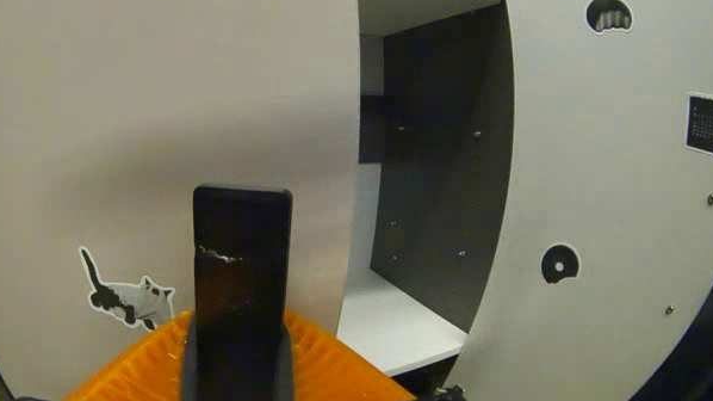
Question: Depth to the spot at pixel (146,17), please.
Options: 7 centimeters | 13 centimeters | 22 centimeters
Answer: 13 centimeters

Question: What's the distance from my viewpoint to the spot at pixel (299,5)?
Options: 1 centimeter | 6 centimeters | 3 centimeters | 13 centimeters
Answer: 13 centimeters

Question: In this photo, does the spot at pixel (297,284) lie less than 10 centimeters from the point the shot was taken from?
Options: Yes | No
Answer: No

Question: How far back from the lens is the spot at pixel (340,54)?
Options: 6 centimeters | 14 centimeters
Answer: 14 centimeters

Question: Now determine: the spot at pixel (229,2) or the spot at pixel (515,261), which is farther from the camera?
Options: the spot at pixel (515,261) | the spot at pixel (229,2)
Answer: the spot at pixel (515,261)

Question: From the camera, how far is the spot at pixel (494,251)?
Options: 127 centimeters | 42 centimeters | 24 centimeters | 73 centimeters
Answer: 42 centimeters

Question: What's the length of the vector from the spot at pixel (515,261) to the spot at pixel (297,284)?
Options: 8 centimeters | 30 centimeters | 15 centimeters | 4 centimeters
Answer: 30 centimeters

